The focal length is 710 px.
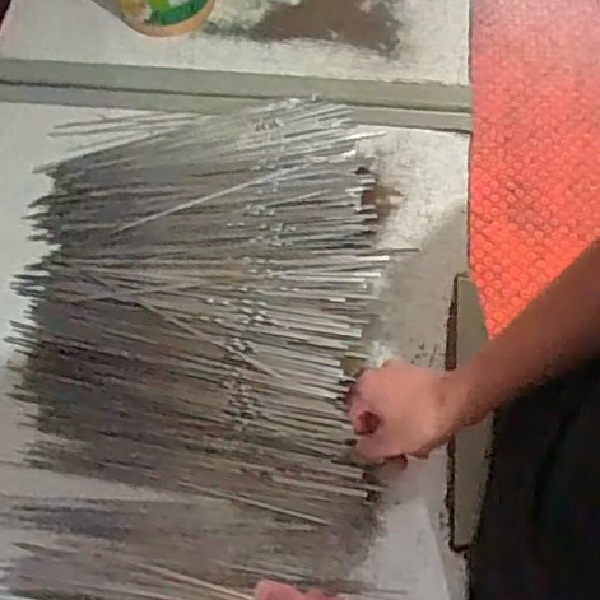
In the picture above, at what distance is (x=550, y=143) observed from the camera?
1.774m

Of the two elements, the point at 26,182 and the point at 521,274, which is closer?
the point at 26,182

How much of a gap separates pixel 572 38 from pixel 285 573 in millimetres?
1732

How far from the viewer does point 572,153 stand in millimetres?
1765

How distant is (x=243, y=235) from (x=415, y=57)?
13.20 inches

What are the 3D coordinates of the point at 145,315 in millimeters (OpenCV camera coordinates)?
(-161, 15, 755)

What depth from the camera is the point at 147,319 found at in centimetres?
75.3

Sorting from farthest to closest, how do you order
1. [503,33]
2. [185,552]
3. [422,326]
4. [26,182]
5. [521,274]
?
[503,33]
[521,274]
[26,182]
[422,326]
[185,552]

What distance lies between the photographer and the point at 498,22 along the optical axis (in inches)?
76.27

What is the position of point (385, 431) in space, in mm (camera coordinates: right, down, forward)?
(73, 112, 621)

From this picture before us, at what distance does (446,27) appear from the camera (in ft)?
3.001

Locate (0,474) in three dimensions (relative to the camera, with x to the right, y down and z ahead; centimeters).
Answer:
(-28.4, 16.5, 70.3)

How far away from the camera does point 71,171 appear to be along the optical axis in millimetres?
834

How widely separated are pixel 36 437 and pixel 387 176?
465 mm

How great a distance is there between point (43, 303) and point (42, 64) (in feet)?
1.156

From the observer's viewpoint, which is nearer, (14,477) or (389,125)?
(14,477)

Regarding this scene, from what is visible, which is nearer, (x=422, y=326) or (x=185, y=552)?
(x=185, y=552)

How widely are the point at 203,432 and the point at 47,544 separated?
16.7 centimetres

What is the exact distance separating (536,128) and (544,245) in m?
0.322

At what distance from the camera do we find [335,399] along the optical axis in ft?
2.328

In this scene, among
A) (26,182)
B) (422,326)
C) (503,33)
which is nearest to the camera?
(422,326)

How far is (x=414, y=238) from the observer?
785 mm

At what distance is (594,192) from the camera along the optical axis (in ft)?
5.675
